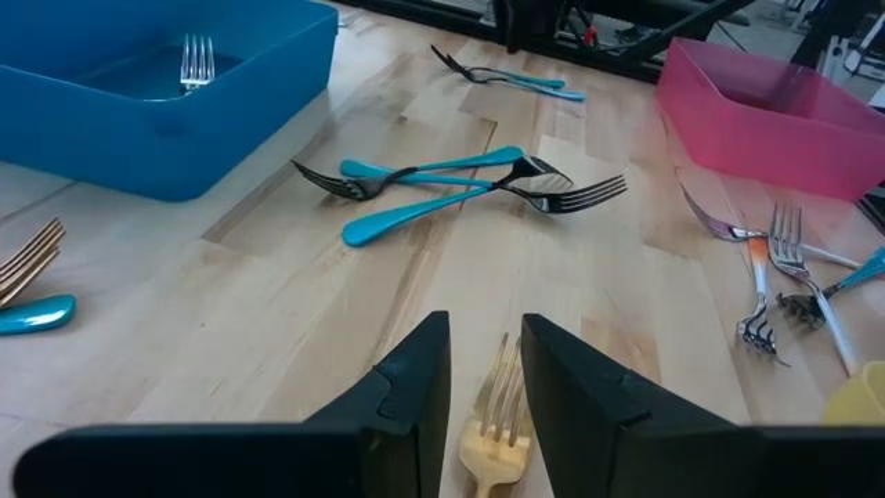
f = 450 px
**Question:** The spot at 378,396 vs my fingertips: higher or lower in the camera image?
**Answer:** The spot at 378,396 is lower in the camera image.

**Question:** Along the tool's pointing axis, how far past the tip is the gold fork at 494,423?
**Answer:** Roughly 6.0 cm.

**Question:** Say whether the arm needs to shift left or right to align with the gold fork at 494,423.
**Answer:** Going by the photo, right.

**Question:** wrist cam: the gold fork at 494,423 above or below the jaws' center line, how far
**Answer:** It's 8.0 cm down.

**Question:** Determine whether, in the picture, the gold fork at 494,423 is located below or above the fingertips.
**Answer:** In the picture, the gold fork at 494,423 is below the fingertips.

